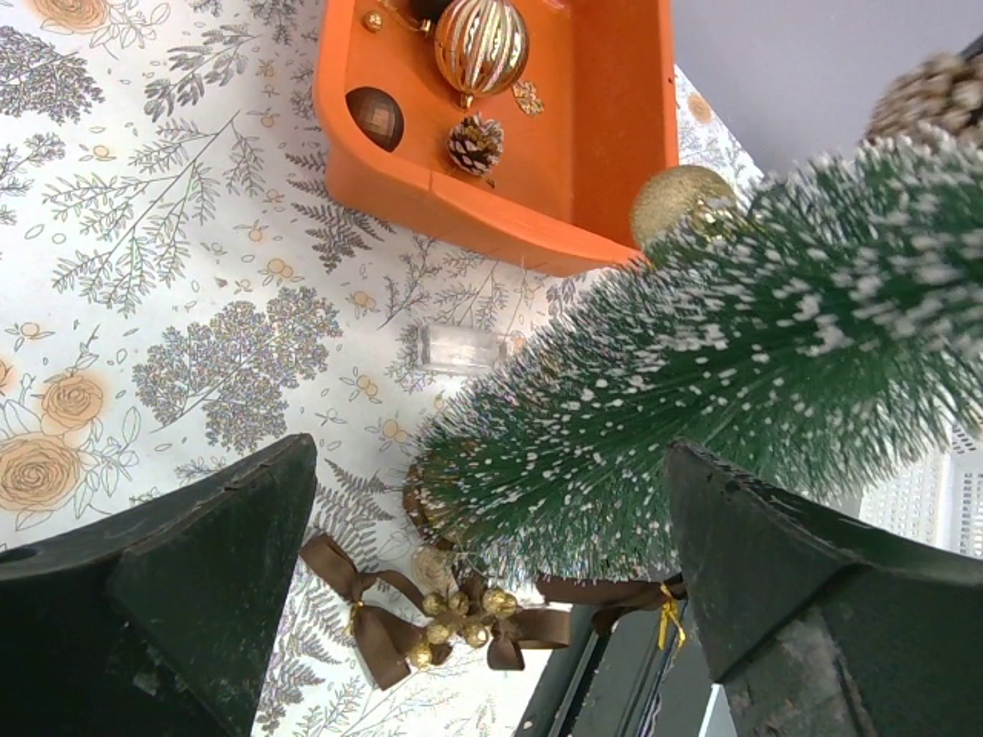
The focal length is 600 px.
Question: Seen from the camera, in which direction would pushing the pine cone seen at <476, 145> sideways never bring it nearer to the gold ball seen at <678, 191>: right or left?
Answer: left

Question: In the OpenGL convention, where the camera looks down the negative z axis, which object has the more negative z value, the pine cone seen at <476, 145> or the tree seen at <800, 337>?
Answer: the pine cone

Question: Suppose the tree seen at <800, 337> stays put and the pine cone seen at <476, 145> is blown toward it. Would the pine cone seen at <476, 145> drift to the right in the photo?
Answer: yes

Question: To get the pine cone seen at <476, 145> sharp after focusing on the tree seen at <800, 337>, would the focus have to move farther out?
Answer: yes

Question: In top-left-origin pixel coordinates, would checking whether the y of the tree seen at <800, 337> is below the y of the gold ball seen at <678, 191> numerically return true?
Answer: no

